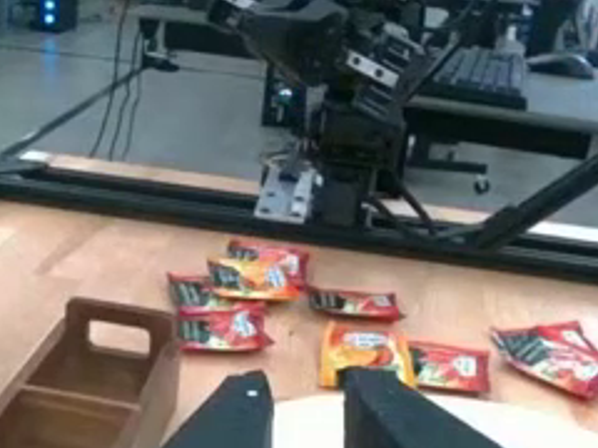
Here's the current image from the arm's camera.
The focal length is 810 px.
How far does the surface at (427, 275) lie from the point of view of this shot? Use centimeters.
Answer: That's 76.1 cm.
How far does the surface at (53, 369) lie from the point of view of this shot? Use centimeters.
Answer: The surface at (53, 369) sits about 45.3 cm away.
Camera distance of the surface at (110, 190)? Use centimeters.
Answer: 83.9 cm or so.
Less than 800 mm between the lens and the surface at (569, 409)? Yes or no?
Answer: Yes
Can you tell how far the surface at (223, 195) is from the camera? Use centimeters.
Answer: Roughly 85.1 cm.
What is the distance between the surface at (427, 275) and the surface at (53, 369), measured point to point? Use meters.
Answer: Looks like 0.404 m.
